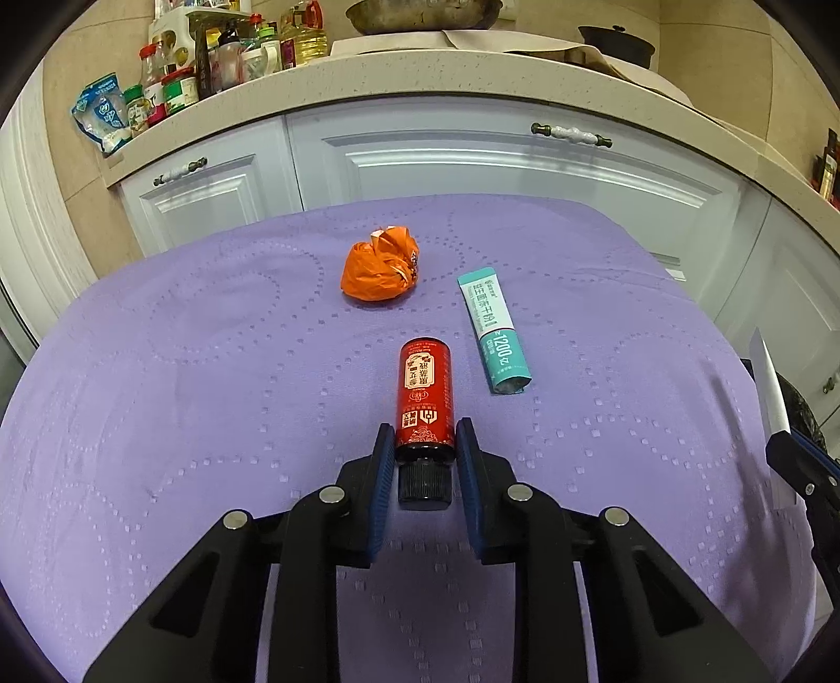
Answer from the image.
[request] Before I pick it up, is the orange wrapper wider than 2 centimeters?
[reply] Yes
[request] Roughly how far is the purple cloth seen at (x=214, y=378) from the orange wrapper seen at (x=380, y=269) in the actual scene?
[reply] 11.6 centimeters
